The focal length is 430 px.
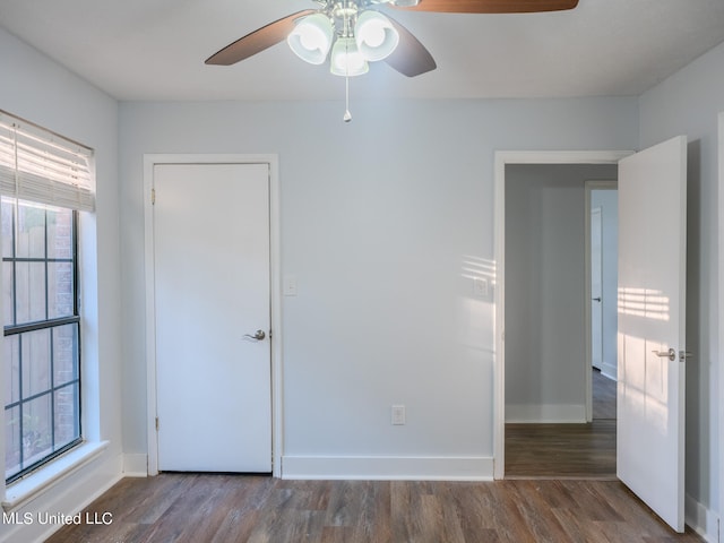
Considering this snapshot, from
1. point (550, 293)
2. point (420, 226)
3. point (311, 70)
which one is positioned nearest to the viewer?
point (311, 70)

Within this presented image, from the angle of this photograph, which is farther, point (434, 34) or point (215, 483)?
point (215, 483)

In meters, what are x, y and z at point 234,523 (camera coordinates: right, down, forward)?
(-0.67, 1.32, 2.25)

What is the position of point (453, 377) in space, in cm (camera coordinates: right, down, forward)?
(58, 68, 274)

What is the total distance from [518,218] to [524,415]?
1.69 metres

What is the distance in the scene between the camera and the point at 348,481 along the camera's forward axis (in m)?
2.70

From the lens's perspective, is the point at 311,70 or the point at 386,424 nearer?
the point at 311,70

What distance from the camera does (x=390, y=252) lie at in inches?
108

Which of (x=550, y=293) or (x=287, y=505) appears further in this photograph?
(x=550, y=293)

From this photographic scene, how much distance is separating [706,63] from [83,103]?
3.34 meters

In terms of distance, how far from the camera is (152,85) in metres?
2.52

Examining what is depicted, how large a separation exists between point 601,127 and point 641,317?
1.21 metres

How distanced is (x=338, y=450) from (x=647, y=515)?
5.78 ft

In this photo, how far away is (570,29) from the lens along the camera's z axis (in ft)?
6.22

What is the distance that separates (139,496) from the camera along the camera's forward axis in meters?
2.53

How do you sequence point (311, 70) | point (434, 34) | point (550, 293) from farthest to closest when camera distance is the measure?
point (550, 293) > point (311, 70) > point (434, 34)

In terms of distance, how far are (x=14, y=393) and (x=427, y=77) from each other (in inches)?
105

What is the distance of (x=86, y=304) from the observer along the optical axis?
2555 mm

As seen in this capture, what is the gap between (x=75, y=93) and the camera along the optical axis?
2.38 m

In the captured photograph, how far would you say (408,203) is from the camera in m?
2.74

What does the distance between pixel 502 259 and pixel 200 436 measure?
2249 millimetres

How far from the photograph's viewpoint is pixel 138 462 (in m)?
2.79

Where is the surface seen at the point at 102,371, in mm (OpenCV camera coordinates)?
(-1583, 610, 2613)
